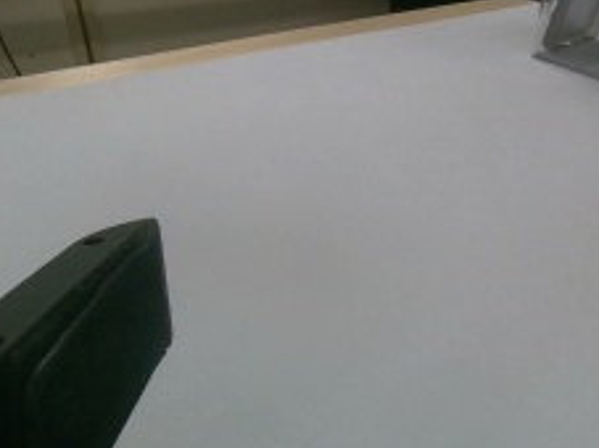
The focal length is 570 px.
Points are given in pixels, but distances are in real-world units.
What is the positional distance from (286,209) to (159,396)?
11.6 centimetres

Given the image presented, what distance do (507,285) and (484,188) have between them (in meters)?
0.077

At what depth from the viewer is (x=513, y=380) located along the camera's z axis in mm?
193

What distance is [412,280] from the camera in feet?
0.780

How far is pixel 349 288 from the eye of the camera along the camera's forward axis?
0.773ft

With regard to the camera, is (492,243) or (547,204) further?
(547,204)

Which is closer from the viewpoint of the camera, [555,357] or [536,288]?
[555,357]

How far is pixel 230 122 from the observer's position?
365 millimetres

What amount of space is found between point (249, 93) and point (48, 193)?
15.5 cm

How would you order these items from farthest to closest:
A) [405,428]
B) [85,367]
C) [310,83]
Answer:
[310,83] → [405,428] → [85,367]

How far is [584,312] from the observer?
0.712 feet

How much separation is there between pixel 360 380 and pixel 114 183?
17.7cm

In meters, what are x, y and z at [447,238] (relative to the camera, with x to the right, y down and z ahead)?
(0.069, 0.007, 0.260)

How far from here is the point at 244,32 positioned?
1708 millimetres

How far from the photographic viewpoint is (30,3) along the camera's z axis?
137.0 cm

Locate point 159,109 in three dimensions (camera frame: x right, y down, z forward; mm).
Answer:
(-89, -75, 382)

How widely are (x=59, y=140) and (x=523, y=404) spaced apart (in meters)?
0.288

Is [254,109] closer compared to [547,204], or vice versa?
[547,204]

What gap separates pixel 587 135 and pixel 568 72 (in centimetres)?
11.4

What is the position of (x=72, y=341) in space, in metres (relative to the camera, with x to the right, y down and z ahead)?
(-0.027, 0.014, 0.072)

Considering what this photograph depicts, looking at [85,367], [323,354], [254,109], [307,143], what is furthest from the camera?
[254,109]

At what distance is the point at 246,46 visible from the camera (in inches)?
21.80

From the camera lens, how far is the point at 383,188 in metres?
0.298
